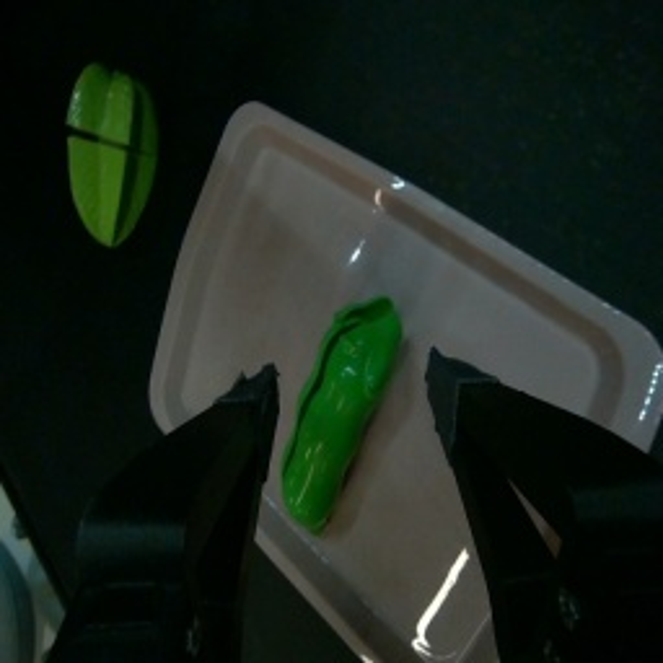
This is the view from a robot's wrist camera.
Find the distance between the pea at (345, 415) and the camera.

17.8 cm

does the pink tray at (247, 208) sit closer to the lens than pixel (138, 537) does
Return a boolean.

False

How far would I have to move to get from the pink tray at (247, 208) to the pea at (345, 415) in a straight line?

11.2 cm

How far away does pixel (643, 550) sit from the point where this was shot?

7.1 cm

What's the distance between pixel (200, 130) and pixel (76, 428)?

18.8 cm

What distance separates pixel (200, 130) from the camera?

25.5 cm

What's the z-distance of pixel (586, 371) from the camera?

15.6 cm

distance camera pixel (436, 50)

18.9 cm

